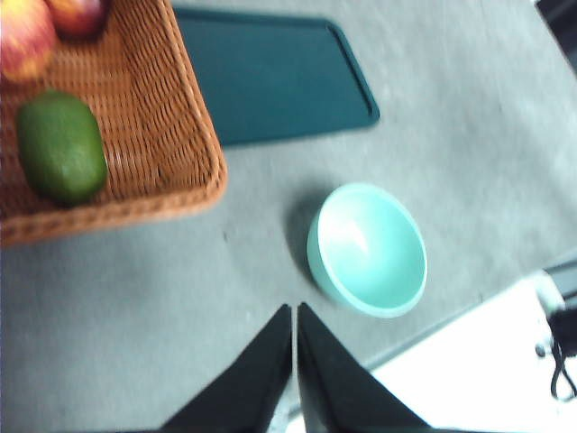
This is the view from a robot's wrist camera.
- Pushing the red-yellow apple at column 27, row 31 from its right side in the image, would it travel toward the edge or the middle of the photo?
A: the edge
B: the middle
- A
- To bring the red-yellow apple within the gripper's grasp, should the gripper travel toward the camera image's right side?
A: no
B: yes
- A
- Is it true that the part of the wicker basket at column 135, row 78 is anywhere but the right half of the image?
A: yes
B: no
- A
